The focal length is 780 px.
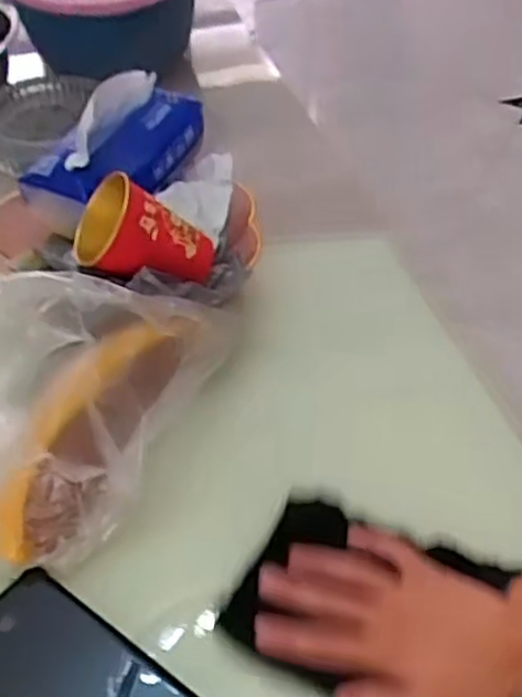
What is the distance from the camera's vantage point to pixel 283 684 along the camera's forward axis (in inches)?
17.42

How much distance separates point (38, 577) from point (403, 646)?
23.5 centimetres

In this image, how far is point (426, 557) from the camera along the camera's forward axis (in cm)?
47.7

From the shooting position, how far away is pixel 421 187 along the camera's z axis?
153.1cm

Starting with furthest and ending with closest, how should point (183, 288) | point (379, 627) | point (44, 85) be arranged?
point (44, 85) → point (183, 288) → point (379, 627)

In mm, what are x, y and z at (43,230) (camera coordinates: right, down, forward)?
(-188, -101, 712)

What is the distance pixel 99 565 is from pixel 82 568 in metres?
0.011

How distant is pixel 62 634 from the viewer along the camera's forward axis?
46.0cm

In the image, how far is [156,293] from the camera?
0.572m

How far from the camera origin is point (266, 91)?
2.232 meters

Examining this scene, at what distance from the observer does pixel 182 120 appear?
0.729m

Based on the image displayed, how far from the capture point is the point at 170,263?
1.972 feet

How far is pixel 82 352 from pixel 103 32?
0.582 meters

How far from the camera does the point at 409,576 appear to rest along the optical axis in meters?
0.467

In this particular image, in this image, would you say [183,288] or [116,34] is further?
[116,34]

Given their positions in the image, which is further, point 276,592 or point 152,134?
point 152,134

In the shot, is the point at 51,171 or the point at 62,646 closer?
the point at 62,646

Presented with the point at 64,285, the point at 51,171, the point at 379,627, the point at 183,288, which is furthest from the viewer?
the point at 51,171

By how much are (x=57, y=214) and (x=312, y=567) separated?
0.388 metres

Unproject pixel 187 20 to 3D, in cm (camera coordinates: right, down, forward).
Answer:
(-8.2, -37.0, 94.8)

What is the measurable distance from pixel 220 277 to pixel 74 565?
0.817 feet

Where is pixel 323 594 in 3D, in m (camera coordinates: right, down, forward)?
(0.039, 0.151, 0.468)

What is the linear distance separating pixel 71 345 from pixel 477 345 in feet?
2.844
